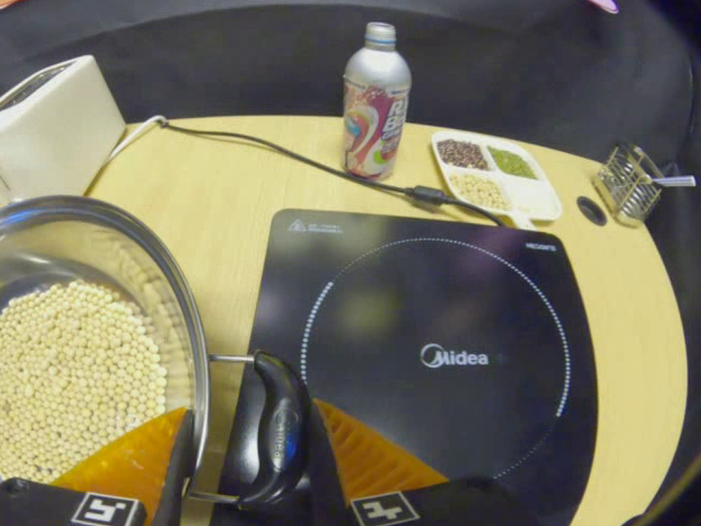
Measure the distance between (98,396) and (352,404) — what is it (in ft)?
0.516

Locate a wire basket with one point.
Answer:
(628, 182)

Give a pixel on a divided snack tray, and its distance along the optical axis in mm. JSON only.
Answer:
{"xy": [493, 173], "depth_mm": 407}

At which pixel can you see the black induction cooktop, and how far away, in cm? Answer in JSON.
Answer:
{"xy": [458, 310], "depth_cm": 24.9}

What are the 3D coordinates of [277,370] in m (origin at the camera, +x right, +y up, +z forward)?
(-0.028, -0.049, 0.135)

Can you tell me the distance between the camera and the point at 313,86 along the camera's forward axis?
496 mm

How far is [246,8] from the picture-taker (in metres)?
0.366

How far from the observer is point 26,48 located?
11.91 inches

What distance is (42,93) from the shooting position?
0.747ft

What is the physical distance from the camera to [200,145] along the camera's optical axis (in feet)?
1.410

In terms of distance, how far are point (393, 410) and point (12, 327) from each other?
0.905 feet

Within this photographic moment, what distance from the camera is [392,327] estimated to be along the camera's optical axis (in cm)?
23.9

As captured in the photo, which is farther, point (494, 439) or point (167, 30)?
point (167, 30)

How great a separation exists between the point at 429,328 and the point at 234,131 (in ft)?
1.308

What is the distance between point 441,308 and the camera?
0.818 feet

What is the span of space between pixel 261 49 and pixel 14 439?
600mm

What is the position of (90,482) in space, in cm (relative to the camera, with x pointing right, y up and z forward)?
(-6.5, -7.1, 5.9)

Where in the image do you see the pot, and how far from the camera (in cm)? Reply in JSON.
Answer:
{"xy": [21, 255], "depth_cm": 16.5}

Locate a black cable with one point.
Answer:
(305, 162)

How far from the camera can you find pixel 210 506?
0.541ft

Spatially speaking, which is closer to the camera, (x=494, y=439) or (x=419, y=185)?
(x=494, y=439)

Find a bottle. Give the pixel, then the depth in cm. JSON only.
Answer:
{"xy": [374, 102], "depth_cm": 30.4}
